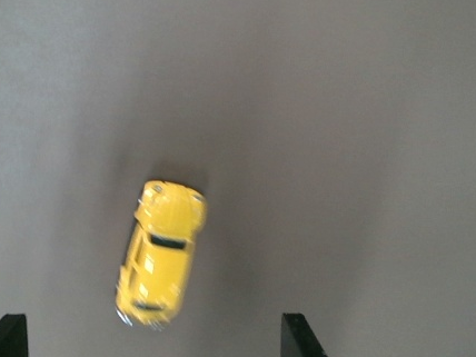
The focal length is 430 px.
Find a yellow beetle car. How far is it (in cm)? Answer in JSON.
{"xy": [170, 215], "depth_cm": 29.6}
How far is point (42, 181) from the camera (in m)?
0.307
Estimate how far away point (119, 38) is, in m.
0.305
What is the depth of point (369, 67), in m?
0.347
